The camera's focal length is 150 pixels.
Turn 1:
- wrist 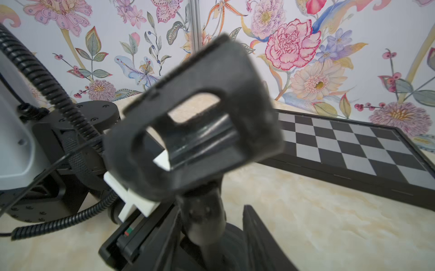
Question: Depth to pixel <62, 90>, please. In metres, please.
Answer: 0.105

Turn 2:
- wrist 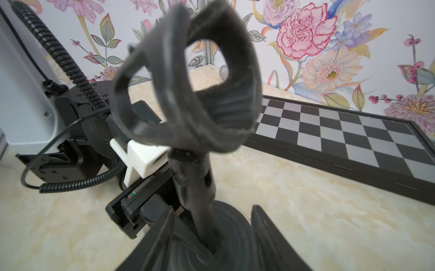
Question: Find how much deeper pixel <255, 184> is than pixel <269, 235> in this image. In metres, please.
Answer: 0.187

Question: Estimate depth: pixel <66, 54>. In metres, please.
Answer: 0.119

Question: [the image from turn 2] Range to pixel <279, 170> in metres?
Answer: 0.272

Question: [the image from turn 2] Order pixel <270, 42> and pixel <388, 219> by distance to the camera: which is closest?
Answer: pixel <388, 219>

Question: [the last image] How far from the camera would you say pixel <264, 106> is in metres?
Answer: 0.356

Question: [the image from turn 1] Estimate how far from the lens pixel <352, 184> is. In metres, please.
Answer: 0.247

